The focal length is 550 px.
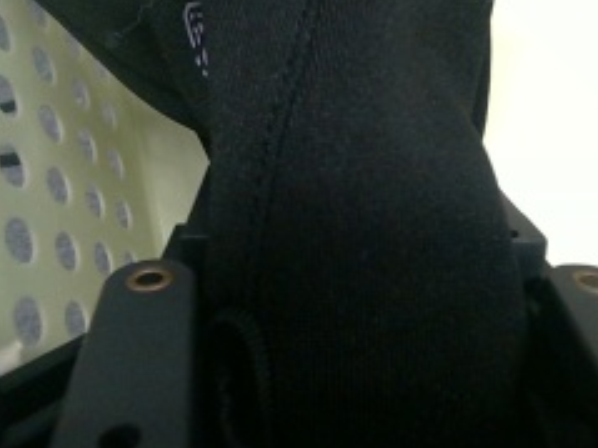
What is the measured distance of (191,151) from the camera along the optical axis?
0.545ft

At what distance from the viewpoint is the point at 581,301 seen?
2.78 inches

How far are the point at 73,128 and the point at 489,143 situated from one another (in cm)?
11.3

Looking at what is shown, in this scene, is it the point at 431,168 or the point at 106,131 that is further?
the point at 106,131

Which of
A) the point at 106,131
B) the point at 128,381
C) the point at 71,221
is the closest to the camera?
the point at 128,381

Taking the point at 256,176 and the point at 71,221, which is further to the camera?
the point at 71,221

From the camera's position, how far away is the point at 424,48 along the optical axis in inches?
3.10

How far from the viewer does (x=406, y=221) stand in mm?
70

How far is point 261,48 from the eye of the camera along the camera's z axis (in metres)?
0.077

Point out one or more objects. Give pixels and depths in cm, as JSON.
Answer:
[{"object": "black glove", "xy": [364, 198], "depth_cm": 7.0}, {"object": "perforated wall", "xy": [23, 173], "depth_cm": 10.8}]

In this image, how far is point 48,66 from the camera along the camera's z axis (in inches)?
5.09

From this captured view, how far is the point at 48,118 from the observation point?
0.123 metres

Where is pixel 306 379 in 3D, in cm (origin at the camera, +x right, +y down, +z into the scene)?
(0.1, 2.0, 7.0)

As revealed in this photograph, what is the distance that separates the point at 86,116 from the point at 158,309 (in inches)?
3.41

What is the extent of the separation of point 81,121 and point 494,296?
111 mm

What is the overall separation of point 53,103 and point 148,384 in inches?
3.64

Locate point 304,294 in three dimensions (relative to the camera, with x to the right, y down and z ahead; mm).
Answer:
(1, 9, 71)

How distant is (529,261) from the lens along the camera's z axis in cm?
7.8
